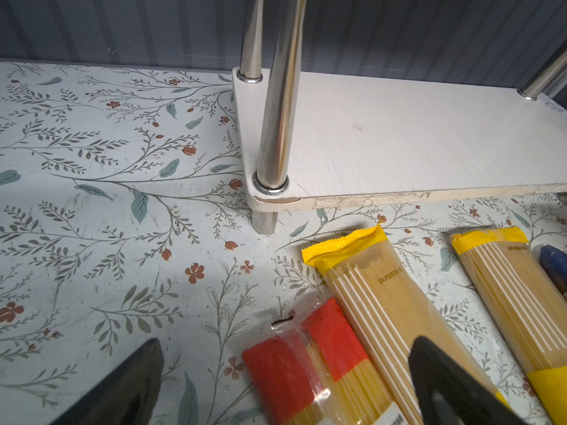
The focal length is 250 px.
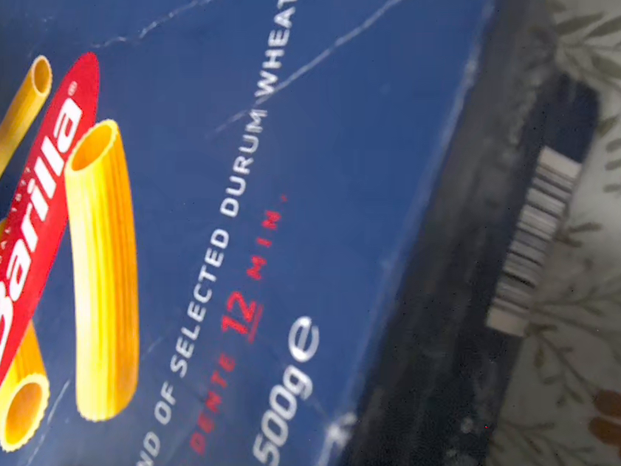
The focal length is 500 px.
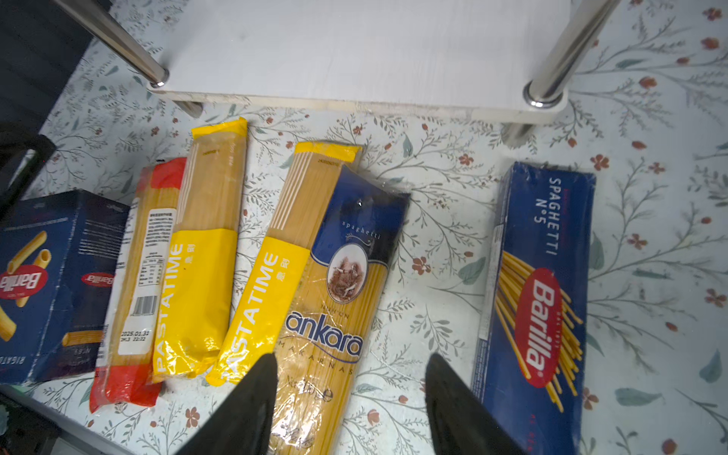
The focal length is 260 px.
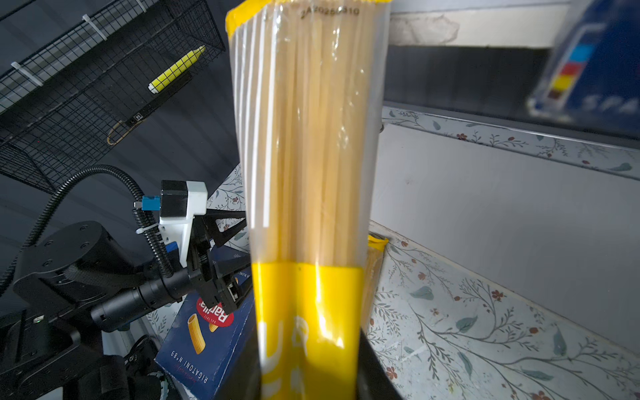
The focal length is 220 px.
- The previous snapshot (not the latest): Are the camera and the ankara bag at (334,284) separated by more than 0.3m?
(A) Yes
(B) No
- B
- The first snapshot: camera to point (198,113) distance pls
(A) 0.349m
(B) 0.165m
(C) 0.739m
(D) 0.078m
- A
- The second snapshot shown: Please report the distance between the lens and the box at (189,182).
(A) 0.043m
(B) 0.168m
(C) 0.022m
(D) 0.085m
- D
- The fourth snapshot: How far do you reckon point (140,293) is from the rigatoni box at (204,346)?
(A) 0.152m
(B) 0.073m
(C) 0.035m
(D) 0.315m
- A
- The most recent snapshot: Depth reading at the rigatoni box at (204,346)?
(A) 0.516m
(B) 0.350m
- B
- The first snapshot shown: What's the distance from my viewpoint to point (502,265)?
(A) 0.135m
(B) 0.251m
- B
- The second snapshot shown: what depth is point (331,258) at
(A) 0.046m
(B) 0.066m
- B
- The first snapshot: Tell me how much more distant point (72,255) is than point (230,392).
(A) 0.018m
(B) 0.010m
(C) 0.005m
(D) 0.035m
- D
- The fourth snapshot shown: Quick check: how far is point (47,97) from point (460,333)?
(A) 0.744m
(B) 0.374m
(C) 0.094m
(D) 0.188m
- A
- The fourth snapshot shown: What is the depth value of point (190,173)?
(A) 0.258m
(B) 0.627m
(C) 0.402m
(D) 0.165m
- B
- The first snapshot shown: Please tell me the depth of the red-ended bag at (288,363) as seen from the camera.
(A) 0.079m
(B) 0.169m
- B
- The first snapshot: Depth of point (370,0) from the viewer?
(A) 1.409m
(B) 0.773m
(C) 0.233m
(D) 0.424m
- D
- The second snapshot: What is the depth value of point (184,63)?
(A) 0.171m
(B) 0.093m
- B
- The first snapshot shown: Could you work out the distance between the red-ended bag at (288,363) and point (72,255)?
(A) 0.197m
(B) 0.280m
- A
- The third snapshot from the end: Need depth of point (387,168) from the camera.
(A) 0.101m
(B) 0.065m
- B
